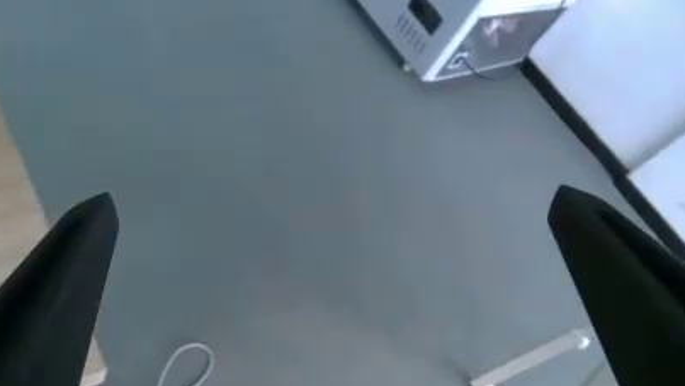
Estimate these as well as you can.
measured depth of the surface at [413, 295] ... 132 cm
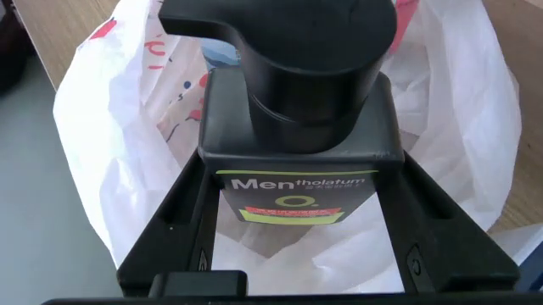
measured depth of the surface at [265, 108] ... 7 cm
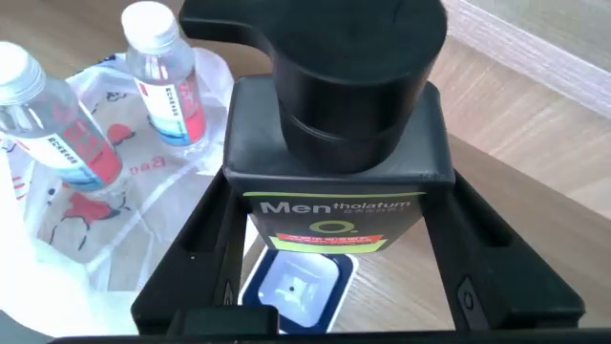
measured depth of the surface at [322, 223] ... 11 cm
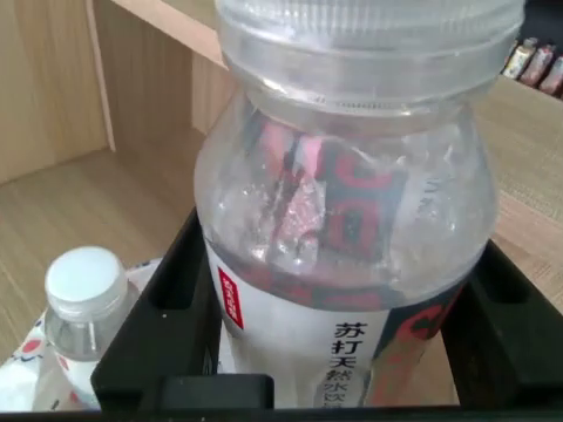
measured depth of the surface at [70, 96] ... 47 cm
